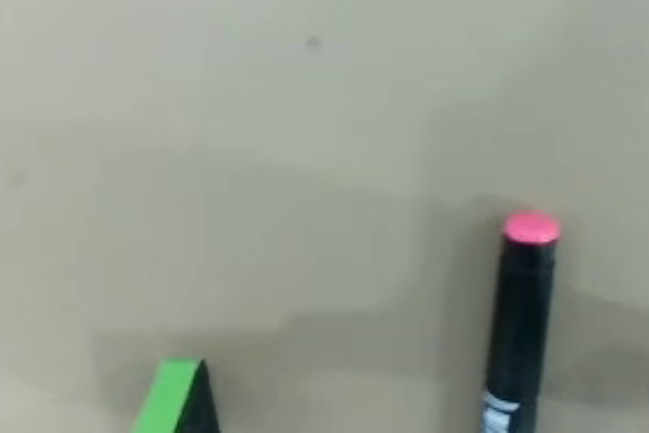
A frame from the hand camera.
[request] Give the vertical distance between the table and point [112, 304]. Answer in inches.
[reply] 0.0
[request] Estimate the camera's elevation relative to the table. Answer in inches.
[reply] 5.2
